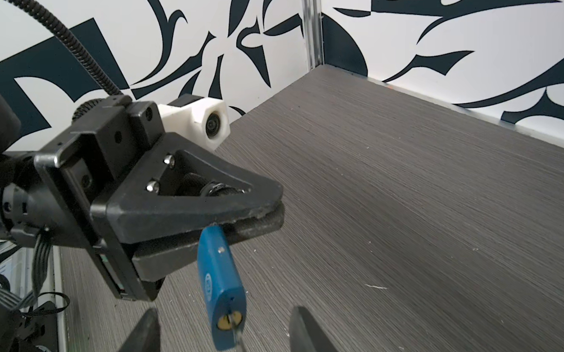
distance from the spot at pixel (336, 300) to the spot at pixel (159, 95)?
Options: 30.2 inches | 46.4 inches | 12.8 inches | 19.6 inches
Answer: 19.6 inches
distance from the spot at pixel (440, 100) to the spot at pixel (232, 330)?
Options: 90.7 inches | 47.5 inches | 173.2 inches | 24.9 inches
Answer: 24.9 inches
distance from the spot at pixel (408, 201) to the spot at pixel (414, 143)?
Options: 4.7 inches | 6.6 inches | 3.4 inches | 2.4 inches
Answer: 4.7 inches
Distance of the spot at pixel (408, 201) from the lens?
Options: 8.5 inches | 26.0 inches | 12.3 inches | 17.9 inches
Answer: 17.9 inches
